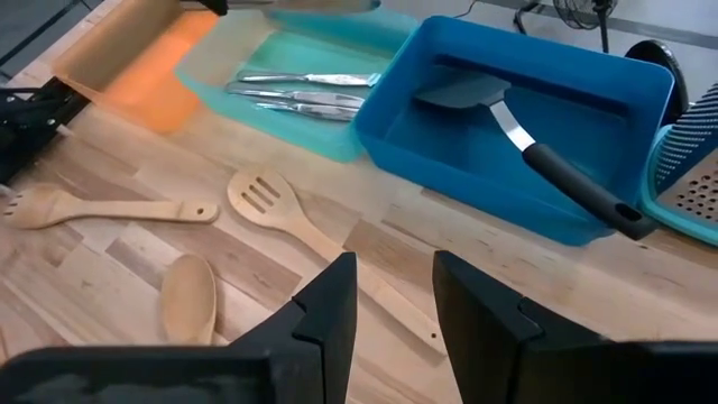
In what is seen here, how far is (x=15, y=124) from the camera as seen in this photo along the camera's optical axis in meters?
0.490

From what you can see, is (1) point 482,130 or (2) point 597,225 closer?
(2) point 597,225

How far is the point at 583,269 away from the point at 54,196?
614 mm

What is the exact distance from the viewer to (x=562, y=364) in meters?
0.048

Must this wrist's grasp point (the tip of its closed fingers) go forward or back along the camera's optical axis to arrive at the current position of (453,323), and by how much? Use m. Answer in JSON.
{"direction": "back", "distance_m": 0.023}

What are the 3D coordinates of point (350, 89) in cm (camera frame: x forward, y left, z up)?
(47.6, 1.9, 14.7)

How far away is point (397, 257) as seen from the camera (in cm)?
36.4

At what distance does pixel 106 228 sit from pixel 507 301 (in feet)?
1.629

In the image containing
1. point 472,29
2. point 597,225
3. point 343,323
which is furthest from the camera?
point 472,29

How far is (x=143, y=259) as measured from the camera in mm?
405

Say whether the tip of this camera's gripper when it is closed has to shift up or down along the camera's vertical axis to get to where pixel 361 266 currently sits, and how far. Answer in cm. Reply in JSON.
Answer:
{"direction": "down", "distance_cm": 4.6}

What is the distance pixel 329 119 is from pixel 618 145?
324 mm

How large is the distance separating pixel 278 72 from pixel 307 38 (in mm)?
72

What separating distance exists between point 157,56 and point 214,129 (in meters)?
0.208

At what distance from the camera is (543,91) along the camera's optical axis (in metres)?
0.420

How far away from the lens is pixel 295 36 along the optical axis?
0.538 m

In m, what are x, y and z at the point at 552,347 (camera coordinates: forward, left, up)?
(0.053, -0.028, -0.021)

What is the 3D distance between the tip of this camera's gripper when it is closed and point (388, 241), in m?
0.265

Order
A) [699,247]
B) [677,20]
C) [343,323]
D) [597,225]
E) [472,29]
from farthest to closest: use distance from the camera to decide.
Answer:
[677,20]
[472,29]
[699,247]
[597,225]
[343,323]

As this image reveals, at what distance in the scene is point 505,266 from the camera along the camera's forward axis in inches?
13.52

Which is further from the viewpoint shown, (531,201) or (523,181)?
(523,181)

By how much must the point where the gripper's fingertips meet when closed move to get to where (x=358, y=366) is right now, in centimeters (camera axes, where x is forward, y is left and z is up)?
(21.4, 1.7, -12.8)

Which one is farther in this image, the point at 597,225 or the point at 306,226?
the point at 306,226

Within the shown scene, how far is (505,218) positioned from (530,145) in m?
0.074

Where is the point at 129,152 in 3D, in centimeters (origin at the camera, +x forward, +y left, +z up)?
(48.5, 31.7, 6.7)

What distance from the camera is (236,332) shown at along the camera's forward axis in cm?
35.3

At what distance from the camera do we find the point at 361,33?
1.578 feet
